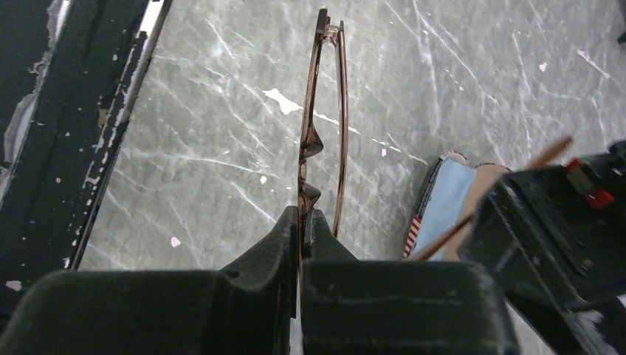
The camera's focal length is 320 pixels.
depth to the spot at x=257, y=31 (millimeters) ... 311
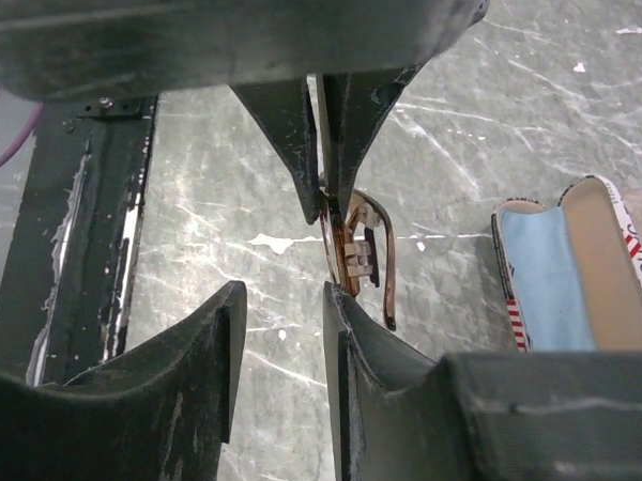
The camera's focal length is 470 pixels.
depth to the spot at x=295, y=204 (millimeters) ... 431
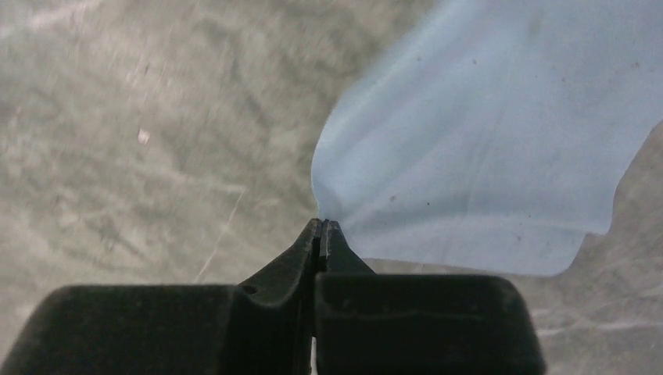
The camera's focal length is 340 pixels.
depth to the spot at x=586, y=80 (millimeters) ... 131
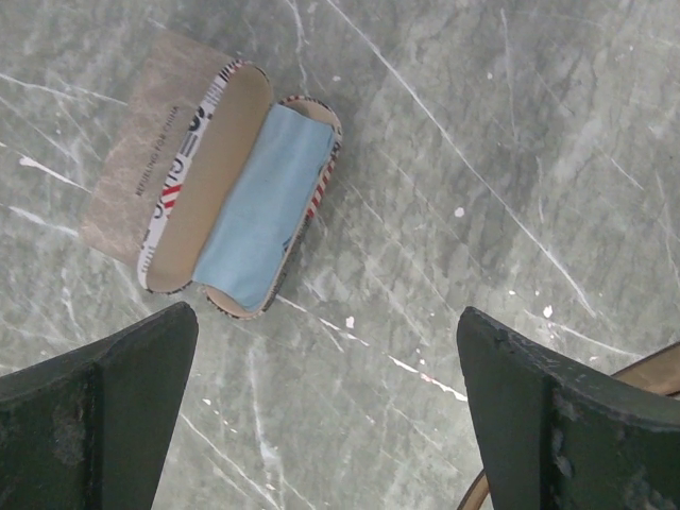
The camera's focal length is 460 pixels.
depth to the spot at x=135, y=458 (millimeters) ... 106
